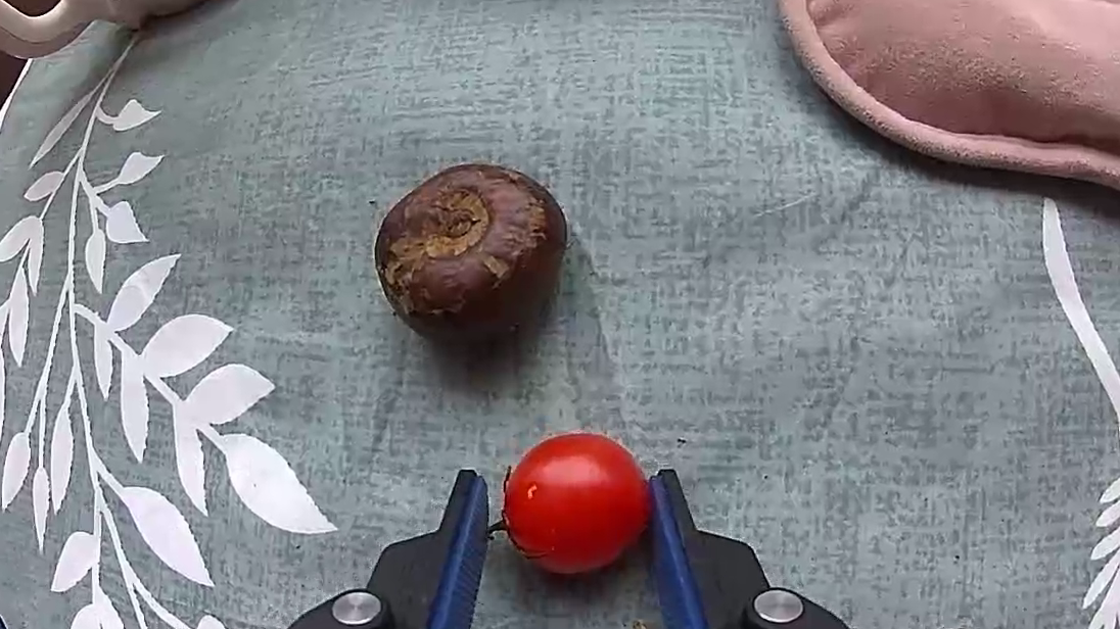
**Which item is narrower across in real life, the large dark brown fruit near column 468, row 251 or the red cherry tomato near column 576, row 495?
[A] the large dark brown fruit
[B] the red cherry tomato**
[B]

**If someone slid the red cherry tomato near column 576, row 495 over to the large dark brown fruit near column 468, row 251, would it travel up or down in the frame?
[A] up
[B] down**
[A]

